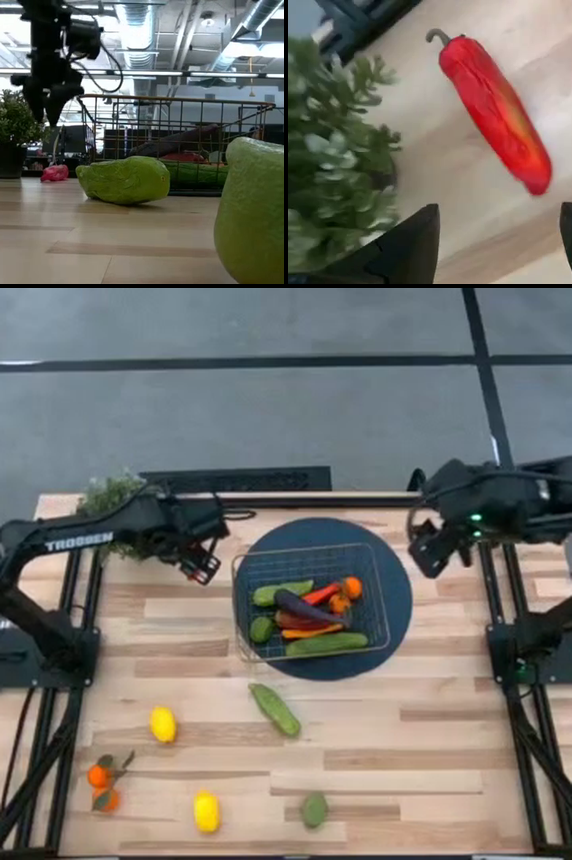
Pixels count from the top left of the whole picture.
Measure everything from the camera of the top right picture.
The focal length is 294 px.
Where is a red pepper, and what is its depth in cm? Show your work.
Location: (494, 113)
Edge pixels: (452, 38), (546, 191)
Span in the image = √((546 − 452)² + (191 − 38)²) = 180 px
Actual span ≈ 12.6 cm
Depth = focal length × actual span ÷ span in the image = 294 × 12.6 ÷ 180 = 20.6 cm
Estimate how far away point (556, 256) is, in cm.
21.9
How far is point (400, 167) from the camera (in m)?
0.253
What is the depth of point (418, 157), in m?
0.248
